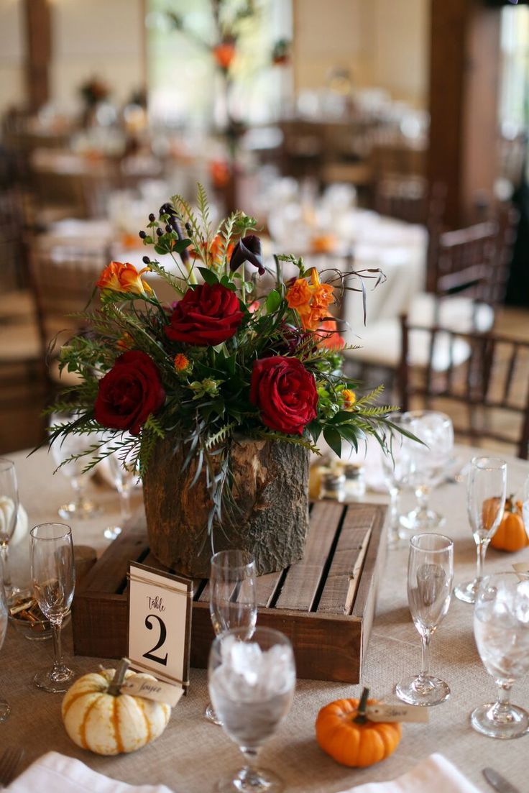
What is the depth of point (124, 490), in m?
1.67
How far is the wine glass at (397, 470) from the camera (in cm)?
162.9
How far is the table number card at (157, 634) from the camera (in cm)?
114.1
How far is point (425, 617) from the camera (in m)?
1.11
